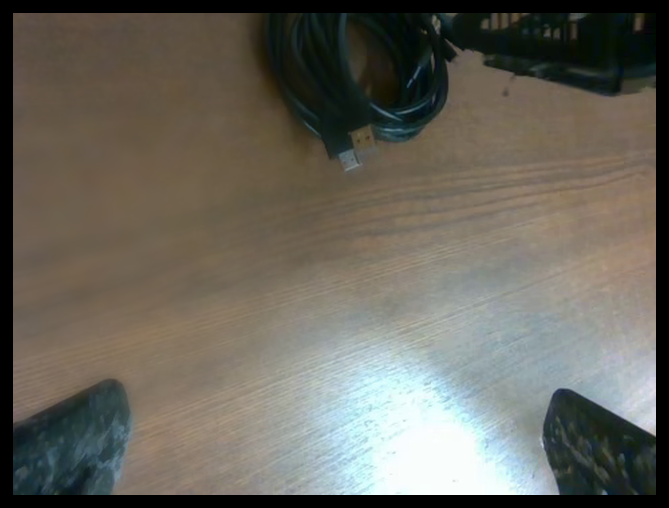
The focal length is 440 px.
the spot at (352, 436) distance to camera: 28.8 centimetres
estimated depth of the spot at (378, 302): 30.0 centimetres
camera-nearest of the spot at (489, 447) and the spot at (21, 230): the spot at (21, 230)
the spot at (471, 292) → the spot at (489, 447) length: 12.9 centimetres
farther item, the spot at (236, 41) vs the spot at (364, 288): the spot at (364, 288)
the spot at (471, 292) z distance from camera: 34.2 centimetres
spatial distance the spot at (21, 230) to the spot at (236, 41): 15.3 centimetres
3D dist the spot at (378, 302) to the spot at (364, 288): 1.5 centimetres
